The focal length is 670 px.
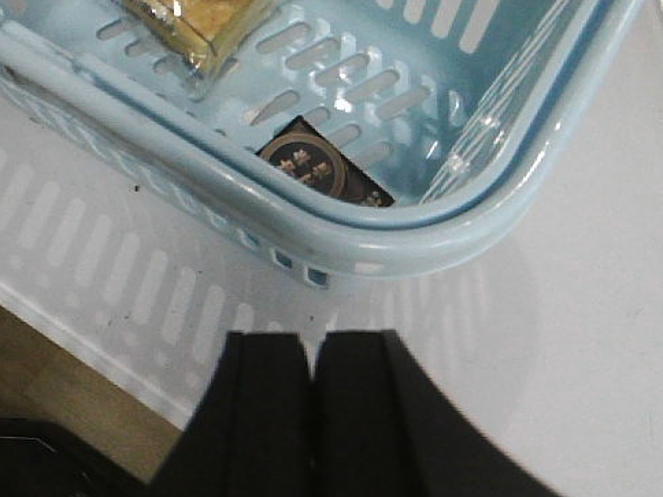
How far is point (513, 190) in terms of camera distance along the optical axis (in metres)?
0.20

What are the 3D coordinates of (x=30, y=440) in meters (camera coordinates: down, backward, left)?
(0.271, -0.967, 0.427)

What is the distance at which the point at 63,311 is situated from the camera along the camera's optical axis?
361 mm

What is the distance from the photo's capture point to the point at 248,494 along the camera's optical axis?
0.248ft

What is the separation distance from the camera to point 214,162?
194mm

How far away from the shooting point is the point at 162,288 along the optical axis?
37.0 cm

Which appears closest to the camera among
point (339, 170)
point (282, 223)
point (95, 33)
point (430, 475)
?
point (430, 475)

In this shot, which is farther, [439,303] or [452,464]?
[439,303]

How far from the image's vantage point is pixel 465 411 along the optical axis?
36.4 centimetres

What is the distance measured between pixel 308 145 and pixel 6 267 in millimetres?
179

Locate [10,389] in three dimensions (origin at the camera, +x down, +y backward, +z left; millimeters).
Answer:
(216, -1039, 493)

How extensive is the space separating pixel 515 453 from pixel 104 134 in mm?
264

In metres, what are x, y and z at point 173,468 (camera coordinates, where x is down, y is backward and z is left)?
(0.026, -0.081, 0.019)

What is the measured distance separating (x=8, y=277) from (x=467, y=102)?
284mm

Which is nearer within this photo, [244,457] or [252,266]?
[244,457]

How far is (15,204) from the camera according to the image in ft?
1.24

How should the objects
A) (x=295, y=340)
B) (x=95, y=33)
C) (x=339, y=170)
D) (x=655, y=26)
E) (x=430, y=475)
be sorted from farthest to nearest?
(x=655, y=26) → (x=95, y=33) → (x=339, y=170) → (x=295, y=340) → (x=430, y=475)

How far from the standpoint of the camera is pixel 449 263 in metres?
0.20

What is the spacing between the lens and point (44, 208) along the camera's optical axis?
0.38 meters

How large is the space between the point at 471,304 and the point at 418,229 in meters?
0.20

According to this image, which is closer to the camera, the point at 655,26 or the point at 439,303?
the point at 439,303

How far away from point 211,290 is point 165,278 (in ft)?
0.09

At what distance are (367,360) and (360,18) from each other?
35.3 cm
